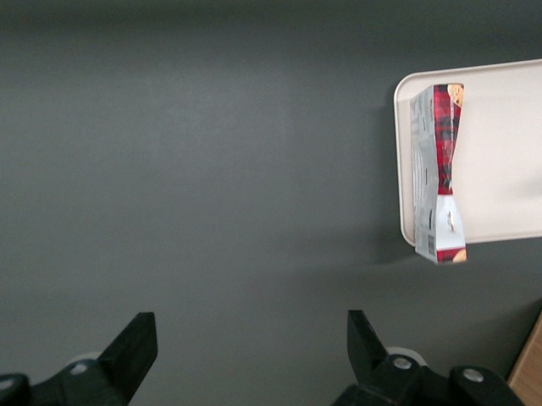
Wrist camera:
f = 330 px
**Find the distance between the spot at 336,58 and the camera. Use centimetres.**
Approximately 49.0 cm.

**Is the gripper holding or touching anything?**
No, the gripper's fingers are open and empty.

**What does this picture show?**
A dark grey surface with a pale tray at the right, a red, white and plaid food carton lying partly on it, a wooden object at the lower right corner, and black gripper fingers along the bottom edge.

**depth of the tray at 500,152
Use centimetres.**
It's roughly 50.1 cm from the lens.

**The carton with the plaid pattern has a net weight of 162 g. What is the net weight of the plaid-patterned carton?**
162 g

